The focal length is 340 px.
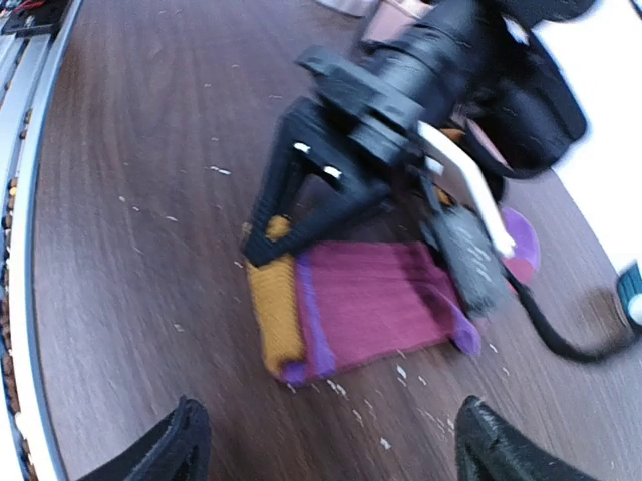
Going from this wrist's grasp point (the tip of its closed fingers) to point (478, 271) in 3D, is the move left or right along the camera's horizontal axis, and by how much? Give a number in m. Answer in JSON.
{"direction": "right", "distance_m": 0.065}

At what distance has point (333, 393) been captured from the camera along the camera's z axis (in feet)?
0.545

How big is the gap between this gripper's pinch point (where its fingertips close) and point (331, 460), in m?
0.077

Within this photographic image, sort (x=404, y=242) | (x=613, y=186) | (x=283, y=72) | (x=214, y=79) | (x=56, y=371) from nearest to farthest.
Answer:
(x=56, y=371), (x=404, y=242), (x=214, y=79), (x=283, y=72), (x=613, y=186)

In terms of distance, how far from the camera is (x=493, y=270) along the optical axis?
0.138 meters

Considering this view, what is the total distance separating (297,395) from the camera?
15.8cm

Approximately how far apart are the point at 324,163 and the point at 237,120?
0.417ft

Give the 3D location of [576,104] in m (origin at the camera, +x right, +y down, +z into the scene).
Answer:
(0.151, -0.081, 0.155)

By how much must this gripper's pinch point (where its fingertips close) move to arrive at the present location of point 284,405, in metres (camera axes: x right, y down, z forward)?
(-0.022, 0.028, 0.061)

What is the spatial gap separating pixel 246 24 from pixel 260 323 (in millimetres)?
361

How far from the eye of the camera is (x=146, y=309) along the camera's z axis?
0.151 m

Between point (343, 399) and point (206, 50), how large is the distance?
1.070 feet

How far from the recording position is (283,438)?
143 millimetres

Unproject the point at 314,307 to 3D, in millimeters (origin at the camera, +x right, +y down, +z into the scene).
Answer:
(-6, 37, 183)

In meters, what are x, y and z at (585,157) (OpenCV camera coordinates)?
(0.469, -0.146, 0.479)

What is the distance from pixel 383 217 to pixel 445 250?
0.356 feet

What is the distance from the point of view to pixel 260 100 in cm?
27.3

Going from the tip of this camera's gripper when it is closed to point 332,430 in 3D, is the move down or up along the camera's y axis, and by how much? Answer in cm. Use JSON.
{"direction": "down", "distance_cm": 4.3}

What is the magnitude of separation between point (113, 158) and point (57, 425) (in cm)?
16.0

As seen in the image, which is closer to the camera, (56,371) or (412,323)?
(56,371)

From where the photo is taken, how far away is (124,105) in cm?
21.3

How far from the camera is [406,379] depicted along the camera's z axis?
7.34 inches

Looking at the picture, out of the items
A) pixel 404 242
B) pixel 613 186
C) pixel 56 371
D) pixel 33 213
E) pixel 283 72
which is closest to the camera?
pixel 56 371

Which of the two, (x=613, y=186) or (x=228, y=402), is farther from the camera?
(x=613, y=186)

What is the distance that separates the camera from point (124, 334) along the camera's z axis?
0.458 feet

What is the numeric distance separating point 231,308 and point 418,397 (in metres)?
0.120

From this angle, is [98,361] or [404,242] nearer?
[98,361]
